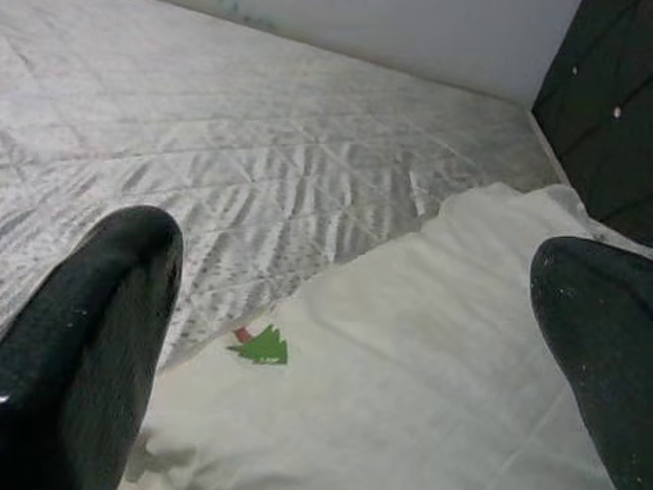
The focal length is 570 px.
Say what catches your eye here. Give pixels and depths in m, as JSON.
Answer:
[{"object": "pillow", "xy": [432, 404], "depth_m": 0.366}]

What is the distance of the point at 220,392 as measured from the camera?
15.08 inches

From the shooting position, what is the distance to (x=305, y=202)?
0.812 m

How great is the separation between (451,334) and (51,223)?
471 millimetres

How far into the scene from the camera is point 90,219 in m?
0.660

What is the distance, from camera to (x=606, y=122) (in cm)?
101.2

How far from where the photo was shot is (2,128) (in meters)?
0.768

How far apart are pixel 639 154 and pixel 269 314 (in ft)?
2.372

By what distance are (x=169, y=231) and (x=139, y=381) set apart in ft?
0.084

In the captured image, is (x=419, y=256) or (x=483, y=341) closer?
(x=483, y=341)

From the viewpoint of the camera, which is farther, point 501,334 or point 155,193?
point 155,193

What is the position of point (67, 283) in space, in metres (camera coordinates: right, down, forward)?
(-0.033, 0.005, 0.072)

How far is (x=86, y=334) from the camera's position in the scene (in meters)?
0.065

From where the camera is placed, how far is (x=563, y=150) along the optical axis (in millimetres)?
1161

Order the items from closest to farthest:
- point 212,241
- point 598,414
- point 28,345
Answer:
point 28,345 < point 598,414 < point 212,241

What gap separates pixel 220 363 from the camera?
0.401m

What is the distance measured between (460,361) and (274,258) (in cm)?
34.2

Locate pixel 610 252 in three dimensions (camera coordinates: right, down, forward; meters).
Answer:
(0.045, 0.001, 0.088)
